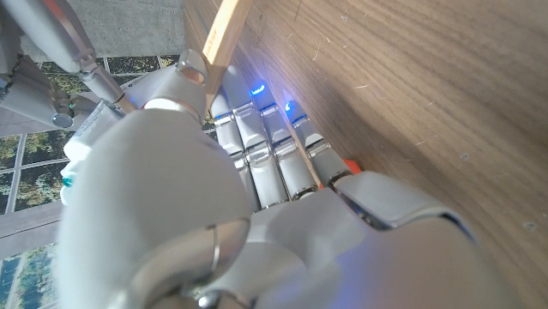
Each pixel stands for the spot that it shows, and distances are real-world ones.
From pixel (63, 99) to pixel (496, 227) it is 14.5 inches.
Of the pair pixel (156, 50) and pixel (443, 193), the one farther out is pixel (156, 50).
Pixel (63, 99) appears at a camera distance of 7.4 inches.
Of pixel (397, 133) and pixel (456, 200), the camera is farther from pixel (397, 133).
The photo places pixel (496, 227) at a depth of 4.9 inches.
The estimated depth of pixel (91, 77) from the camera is 6.4 inches.
